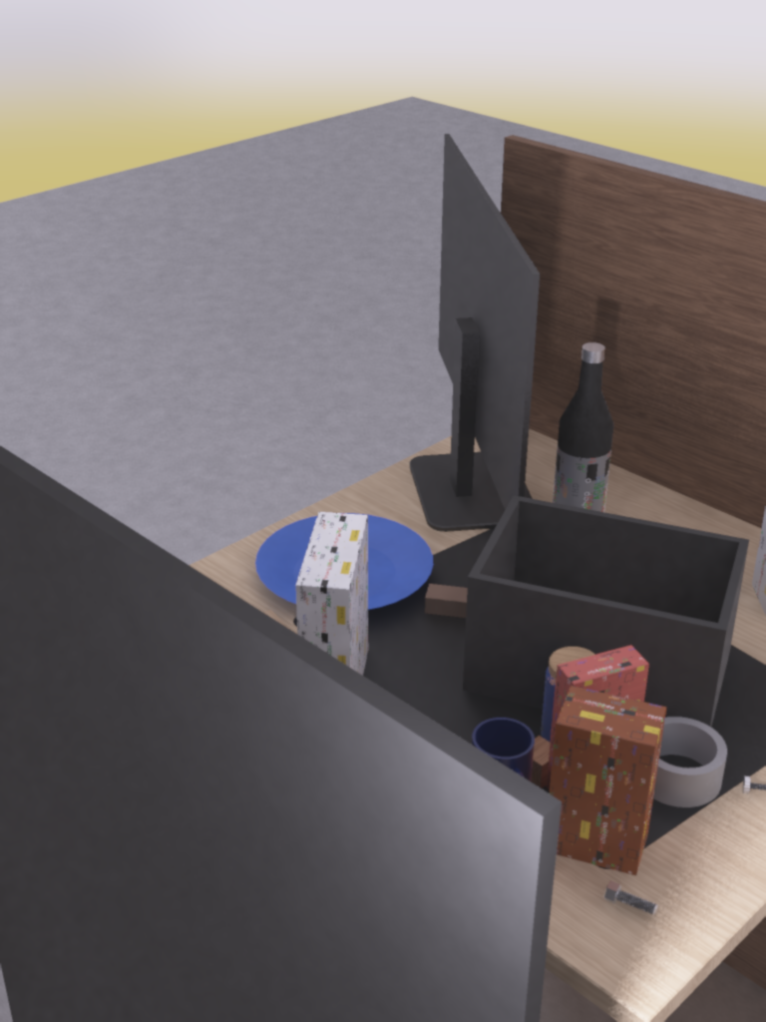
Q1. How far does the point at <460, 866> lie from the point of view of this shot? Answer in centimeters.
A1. 99 centimetres

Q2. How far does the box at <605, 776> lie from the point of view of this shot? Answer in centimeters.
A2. 134 centimetres

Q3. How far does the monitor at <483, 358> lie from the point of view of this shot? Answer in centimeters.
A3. 189 centimetres

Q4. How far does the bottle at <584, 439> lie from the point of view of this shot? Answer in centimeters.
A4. 184 centimetres

